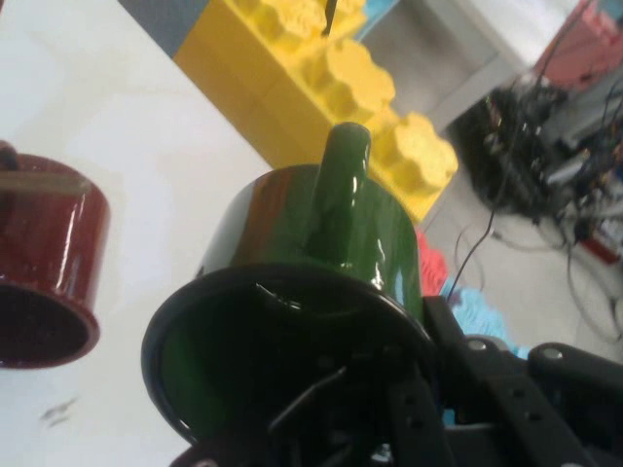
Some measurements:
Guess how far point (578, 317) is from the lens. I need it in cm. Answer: That's 226.2 centimeters.
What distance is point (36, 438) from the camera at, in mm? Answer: Maybe 361 millimeters.
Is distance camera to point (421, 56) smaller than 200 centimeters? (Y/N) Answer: N
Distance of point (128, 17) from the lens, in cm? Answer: Estimated at 56.6 centimeters.
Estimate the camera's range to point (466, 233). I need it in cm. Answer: Approximately 206.1 centimeters.
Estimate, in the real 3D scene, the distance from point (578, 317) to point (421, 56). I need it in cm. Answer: 124.4 centimeters or so.
